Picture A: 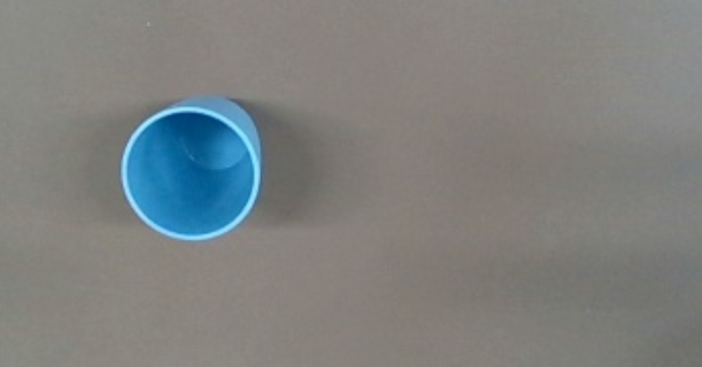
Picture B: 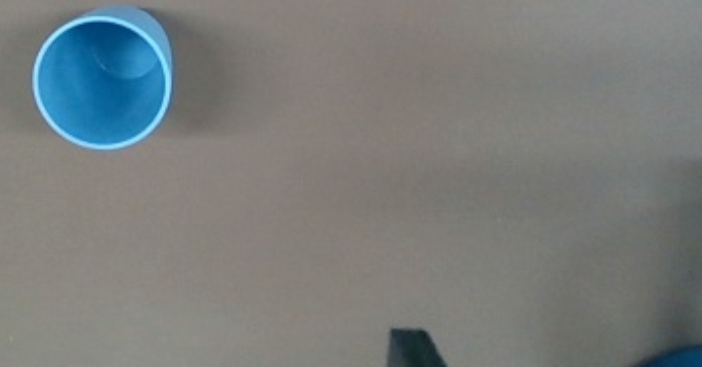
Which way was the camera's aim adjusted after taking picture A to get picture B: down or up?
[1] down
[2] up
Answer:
1
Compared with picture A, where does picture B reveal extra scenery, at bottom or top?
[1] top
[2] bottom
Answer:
2
